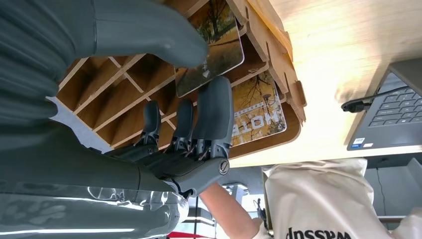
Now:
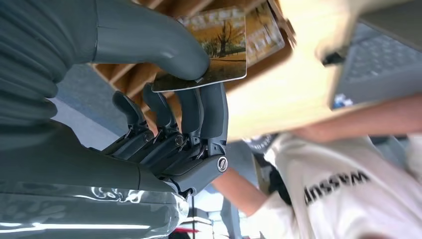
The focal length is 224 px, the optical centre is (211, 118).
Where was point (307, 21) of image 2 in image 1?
[329, 64]
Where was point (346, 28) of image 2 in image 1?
[375, 74]
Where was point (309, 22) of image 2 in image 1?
[331, 66]
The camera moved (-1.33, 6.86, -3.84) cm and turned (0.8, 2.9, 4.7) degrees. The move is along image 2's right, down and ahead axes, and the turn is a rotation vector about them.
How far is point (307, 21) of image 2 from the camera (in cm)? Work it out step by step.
Match in image 1: (329, 64)
Lens distortion: small
With the camera's turn undone = (329, 64) rotated by (-0.8, -2.9, -4.7) degrees = (310, 60)
Shift in y = 60 - 21 = 39 px
Pixels from centre = 60 - 118 = -58 px
Depth = (focal length · move down - pixels from centre · move ahead) / shift = (224 · 6.86 - (-58) · (-3.84)) / 39 = (1536.64 - 222.72) / 39 = 1313.92 / 39 = 33.7 cm
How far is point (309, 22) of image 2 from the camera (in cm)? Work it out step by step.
Match in image 1: (331, 66)
Lens distortion: small
With the camera's turn undone = (331, 66) rotated by (-0.8, -2.9, -4.7) degrees = (312, 62)
Shift in y = 62 - 22 = 40 px
Pixels from centre = 62 - 118 = -56 px
Depth = (focal length · move down - pixels from centre · move ahead) / shift = (224 · 6.86 - (-56) · (-3.84)) / 40 = (1536.64 - 215.04) / 40 = 1321.6 / 40 = 33.0 cm
